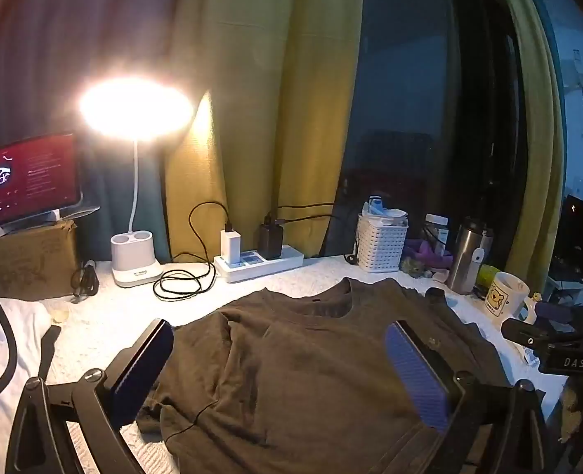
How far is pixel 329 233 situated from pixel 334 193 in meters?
0.115

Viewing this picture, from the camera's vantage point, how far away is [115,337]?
0.892ft

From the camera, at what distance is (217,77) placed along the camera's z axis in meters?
0.355

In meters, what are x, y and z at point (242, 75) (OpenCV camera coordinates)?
(-0.084, -0.294, 0.387)

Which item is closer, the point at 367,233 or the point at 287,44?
the point at 287,44

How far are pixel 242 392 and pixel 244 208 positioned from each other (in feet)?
1.212

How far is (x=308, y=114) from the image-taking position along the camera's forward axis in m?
0.458

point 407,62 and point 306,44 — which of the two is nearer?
point 306,44

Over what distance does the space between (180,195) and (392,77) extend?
2.398 ft

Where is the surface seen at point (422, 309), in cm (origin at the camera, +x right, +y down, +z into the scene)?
(24.1, 12.9, 40.6)

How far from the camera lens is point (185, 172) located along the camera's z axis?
1.425 feet

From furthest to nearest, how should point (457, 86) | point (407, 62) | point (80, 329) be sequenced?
point (457, 86), point (407, 62), point (80, 329)

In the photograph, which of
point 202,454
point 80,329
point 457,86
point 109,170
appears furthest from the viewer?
point 457,86

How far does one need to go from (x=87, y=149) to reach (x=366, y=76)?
71.8 centimetres

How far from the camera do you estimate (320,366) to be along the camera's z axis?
289 millimetres

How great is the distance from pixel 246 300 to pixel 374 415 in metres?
0.267

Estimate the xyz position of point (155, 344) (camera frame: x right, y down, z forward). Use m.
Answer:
(-0.053, 0.042, 0.082)

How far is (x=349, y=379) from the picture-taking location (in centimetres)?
27.1

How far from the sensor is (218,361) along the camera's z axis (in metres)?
0.261

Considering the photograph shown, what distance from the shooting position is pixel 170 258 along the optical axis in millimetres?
514

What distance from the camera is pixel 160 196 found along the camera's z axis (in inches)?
17.44

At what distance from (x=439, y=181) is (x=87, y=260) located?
3.879 ft

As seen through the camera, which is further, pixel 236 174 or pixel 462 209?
pixel 462 209
